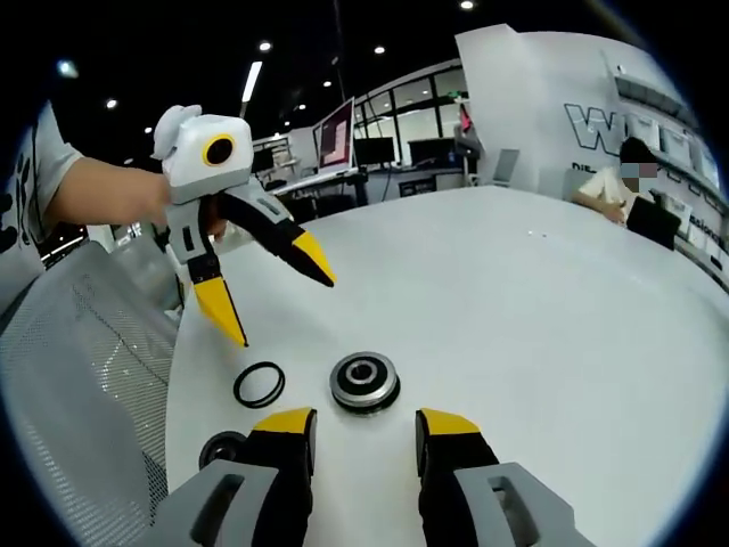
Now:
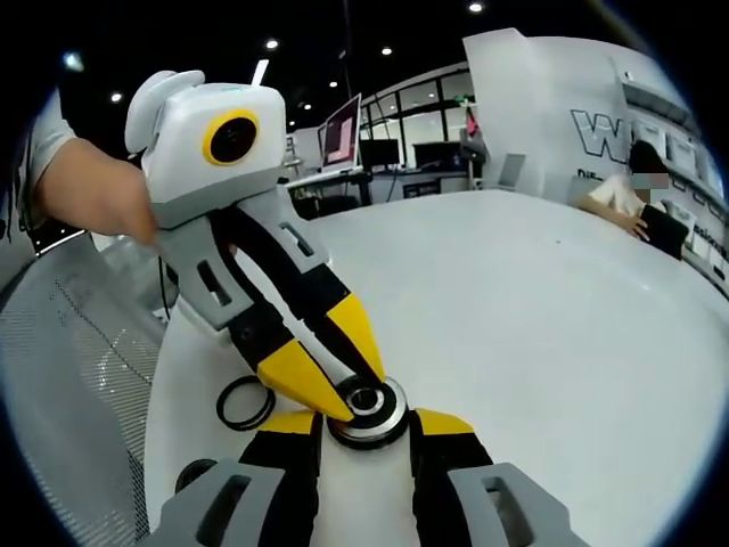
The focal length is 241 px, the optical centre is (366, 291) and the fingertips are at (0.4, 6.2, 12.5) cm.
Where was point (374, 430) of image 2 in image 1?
[369, 395]
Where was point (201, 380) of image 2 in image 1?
[217, 365]
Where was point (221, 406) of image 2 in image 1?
[237, 388]
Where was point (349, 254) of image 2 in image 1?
[347, 252]
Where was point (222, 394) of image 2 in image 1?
[238, 378]
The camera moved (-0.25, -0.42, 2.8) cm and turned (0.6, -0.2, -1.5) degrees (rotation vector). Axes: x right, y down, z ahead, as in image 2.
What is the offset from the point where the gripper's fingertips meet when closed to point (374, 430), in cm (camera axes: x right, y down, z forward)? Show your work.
Same point in image 1: (369, 395)
Lens distortion: too large to triangulate
Depth ≈ 9.9 cm
Right of the camera ≈ 0.4 cm
Down from the camera ≈ 6.5 cm
Offset = (right, down, depth) - fingertips = (0.4, 6.5, 9.9) - (0.4, 6.2, 12.5) = (0.0, 0.3, -2.6) cm
Between the fingers? maybe
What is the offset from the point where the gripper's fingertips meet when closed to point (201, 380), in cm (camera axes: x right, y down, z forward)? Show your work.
Same point in image 1: (217, 365)
Lens distortion: too large to triangulate
Depth ≈ 15.4 cm
Right of the camera ≈ -13.5 cm
Down from the camera ≈ 7.3 cm
Offset = (right, down, depth) - fingertips = (-13.5, 7.3, 15.4) - (0.4, 6.2, 12.5) = (-13.9, 1.1, 2.9) cm
Between the fingers? no
